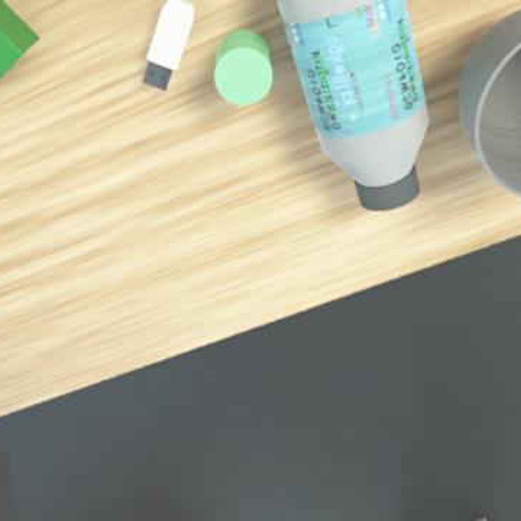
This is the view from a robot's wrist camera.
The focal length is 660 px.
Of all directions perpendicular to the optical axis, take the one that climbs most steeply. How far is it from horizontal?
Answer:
Approximately 32 deg
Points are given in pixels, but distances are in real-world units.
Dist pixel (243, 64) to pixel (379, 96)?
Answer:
Approximately 60 mm
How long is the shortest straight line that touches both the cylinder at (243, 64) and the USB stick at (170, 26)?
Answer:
Approximately 15 mm
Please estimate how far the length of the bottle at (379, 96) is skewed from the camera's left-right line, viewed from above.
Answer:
Approximately 72 deg
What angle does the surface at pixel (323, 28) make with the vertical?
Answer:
Approximately 64 deg
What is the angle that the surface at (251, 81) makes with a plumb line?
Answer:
Approximately 90 deg
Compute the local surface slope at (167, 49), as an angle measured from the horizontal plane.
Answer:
Approximately 0 deg
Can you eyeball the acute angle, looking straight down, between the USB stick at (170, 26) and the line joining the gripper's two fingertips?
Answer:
Approximately 68 deg
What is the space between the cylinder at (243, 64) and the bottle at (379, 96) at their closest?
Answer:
Approximately 11 mm
